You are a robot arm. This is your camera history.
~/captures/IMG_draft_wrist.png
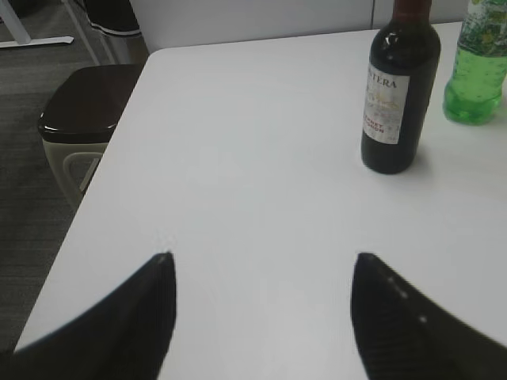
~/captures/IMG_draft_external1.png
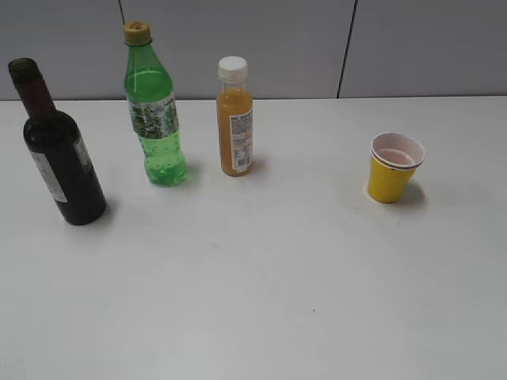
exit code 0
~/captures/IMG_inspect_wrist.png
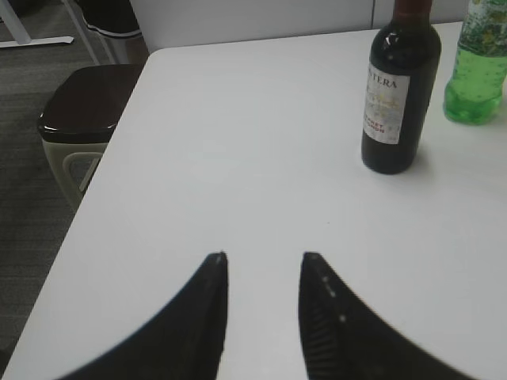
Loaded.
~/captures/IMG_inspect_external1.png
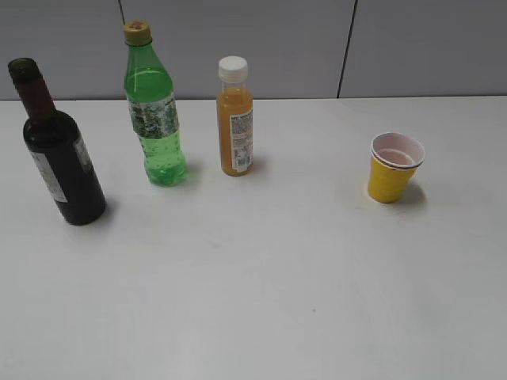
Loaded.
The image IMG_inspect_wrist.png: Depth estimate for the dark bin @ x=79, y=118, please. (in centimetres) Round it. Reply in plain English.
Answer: Close to 96cm.
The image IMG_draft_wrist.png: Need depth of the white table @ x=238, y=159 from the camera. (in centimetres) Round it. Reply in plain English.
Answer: About 51cm from the camera.
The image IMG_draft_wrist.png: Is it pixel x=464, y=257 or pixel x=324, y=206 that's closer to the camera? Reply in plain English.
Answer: Pixel x=464, y=257, I think.
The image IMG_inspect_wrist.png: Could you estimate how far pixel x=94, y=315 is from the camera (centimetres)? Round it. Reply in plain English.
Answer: I'd estimate 38cm.
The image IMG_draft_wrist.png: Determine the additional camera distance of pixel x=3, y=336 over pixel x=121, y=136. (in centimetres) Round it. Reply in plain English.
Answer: That's about 54cm.
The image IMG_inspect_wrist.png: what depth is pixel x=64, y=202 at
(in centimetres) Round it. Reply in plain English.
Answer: I'd estimate 143cm.
